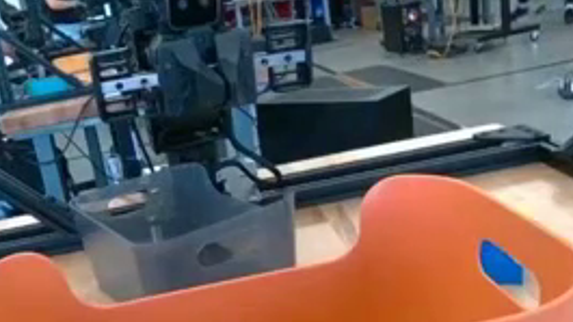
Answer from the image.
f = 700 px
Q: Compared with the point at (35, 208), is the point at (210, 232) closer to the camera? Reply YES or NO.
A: YES
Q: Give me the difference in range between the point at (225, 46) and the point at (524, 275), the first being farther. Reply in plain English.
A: Along the viewing axis, the point at (225, 46) lies beyond the point at (524, 275) by 8.1 inches.
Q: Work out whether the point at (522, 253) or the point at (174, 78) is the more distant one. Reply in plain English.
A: Seen from the camera, of the point at (522, 253) and the point at (174, 78) the further one is the point at (174, 78).
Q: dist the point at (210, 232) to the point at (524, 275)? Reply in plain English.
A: The point at (210, 232) and the point at (524, 275) sit about 8.9 inches from each other.
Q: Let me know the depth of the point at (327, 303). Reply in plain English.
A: Seen from the camera, the point at (327, 303) lies at a depth of 16.3 inches.
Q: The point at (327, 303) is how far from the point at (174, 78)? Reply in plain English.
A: The point at (174, 78) and the point at (327, 303) sit about 9.8 inches from each other.
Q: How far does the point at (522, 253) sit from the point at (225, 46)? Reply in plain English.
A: The distance from the point at (225, 46) to the point at (522, 253) is 12.4 inches.
